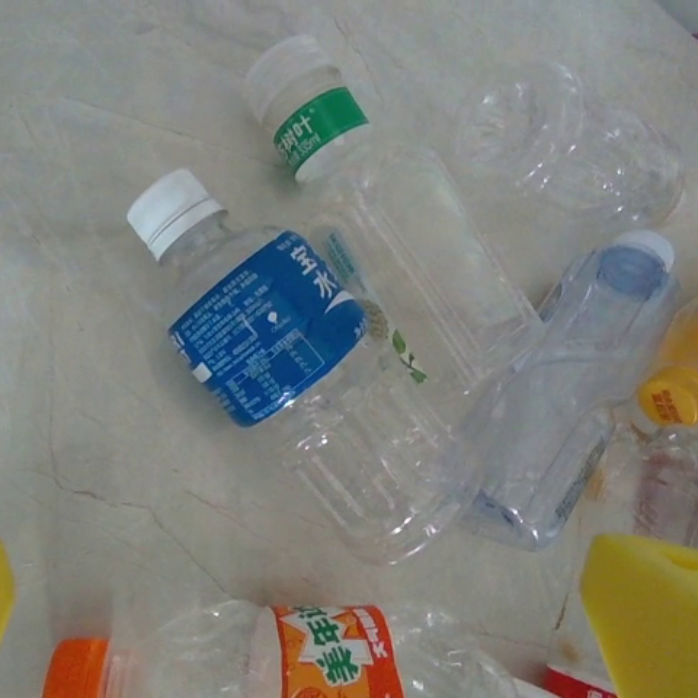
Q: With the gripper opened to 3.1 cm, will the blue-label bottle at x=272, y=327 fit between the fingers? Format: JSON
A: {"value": false}
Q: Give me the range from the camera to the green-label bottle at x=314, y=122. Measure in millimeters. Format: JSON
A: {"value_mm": 231}
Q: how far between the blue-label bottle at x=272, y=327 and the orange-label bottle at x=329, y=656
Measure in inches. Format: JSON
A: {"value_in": 4.2}
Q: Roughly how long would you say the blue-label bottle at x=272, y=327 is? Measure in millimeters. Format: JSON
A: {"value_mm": 155}
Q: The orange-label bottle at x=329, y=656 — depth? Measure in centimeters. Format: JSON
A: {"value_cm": 18.3}
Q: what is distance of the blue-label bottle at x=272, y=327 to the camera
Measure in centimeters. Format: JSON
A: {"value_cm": 18.6}
